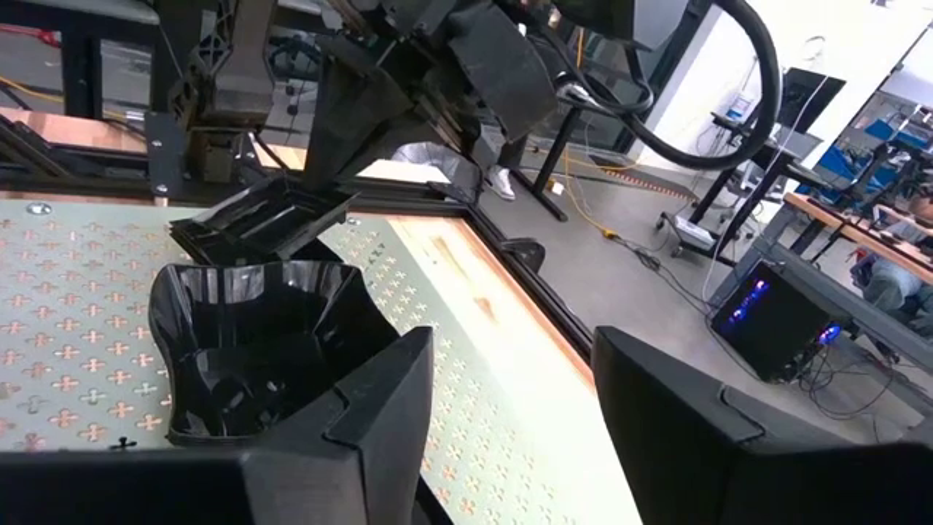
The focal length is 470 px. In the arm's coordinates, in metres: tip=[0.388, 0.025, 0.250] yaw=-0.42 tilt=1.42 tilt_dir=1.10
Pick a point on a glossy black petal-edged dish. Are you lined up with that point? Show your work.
Glossy black petal-edged dish: at (264, 343)
Where the gripper would land if lowered straight down: below the image
Offset right in the image ~ -0.083 m
Offset up in the image ~ 0.089 m
Image right, in the arm's axes = (cos(yaw), sin(yaw)) = (cos(-0.42), sin(-0.42)) = (0.913, -0.408)
Image up, in the arm's axes = (-sin(yaw), cos(yaw)) = (0.408, 0.913)
Move = offset right * image right + offset up * image up = -0.083 * (0.913, -0.408) + 0.089 * (0.408, 0.913) = (-0.039, 0.115) m
Target = tip + move = (0.388, 0.025) + (-0.039, 0.115) = (0.349, 0.140) m
Distance to move = sqrt((-0.039)**2 + 0.115**2) = 0.121 m
Lined up (within 0.02 m)? 0.121 >= 0.02, so no
